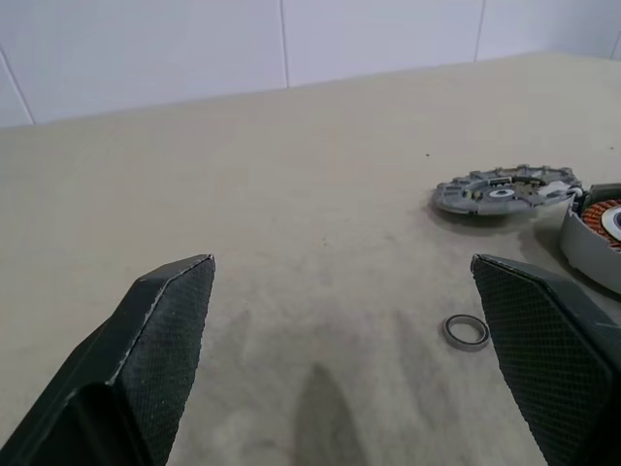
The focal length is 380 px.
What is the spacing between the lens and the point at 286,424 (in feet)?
0.478

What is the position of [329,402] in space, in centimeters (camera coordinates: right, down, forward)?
(0.9, 6.8, 15.3)

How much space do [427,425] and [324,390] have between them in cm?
4.2

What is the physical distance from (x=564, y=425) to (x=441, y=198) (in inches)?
8.16

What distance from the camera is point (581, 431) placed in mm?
62

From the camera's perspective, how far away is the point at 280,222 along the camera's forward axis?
0.270 metres

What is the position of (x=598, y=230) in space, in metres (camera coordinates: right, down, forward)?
(0.151, -0.002, 0.196)

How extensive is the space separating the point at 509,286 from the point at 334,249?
0.517 feet

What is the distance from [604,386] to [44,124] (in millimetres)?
619

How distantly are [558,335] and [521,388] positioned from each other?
19 millimetres

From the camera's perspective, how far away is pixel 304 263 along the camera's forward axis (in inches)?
9.04

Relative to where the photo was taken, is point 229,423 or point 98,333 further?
point 229,423

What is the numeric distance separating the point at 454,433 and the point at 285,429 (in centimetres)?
6.3

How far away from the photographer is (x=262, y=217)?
276 millimetres

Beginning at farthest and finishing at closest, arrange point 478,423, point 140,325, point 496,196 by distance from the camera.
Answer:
1. point 496,196
2. point 478,423
3. point 140,325

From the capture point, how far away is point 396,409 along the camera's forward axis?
0.485 feet

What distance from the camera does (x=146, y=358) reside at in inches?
2.54

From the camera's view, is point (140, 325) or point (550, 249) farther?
point (550, 249)

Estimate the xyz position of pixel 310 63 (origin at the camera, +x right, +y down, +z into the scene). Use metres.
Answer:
(0.005, -0.285, 0.633)

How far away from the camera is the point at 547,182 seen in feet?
0.785

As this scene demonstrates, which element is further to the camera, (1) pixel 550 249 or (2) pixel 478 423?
(1) pixel 550 249

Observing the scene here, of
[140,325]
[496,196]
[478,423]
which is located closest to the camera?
[140,325]

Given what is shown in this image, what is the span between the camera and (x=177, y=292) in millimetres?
79
